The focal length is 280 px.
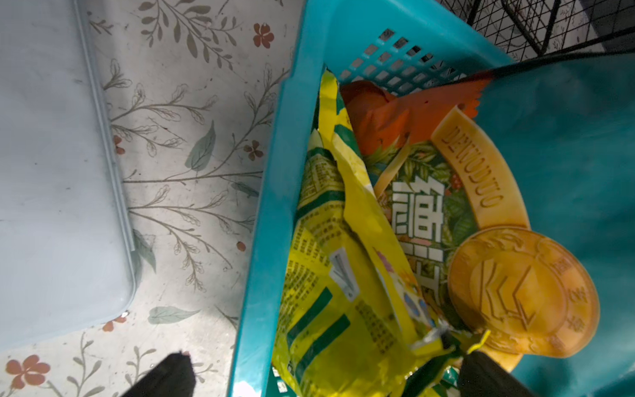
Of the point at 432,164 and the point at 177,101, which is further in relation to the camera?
the point at 177,101

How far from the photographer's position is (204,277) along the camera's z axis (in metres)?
0.208

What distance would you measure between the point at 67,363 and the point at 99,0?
20.7 cm

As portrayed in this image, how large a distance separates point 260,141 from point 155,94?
0.073m

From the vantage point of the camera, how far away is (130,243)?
167 mm

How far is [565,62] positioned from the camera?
0.405 ft

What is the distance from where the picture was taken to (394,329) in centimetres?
9.8

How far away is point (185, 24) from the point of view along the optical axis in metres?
0.193

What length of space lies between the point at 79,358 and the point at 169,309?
54mm

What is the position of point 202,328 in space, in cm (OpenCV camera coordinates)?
(-8.5, 9.0, 21.0)

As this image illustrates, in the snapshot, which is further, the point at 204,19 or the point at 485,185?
the point at 204,19

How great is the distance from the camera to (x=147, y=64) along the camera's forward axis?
0.605 feet

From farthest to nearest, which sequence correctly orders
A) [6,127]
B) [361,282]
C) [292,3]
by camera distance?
[292,3], [6,127], [361,282]

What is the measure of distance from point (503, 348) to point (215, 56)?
230 mm

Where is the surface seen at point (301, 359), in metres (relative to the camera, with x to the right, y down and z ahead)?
(-0.007, 0.065, 0.122)

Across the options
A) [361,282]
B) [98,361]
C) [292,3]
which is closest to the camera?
[361,282]

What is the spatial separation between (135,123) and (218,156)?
0.173ft

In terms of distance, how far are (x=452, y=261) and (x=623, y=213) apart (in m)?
0.059

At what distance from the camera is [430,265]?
0.137m

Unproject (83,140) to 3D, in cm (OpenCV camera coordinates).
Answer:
(-12.0, -2.8, 14.8)

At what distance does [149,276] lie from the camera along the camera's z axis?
0.632 feet

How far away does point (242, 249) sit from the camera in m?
0.219

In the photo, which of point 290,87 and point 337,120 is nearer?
point 290,87
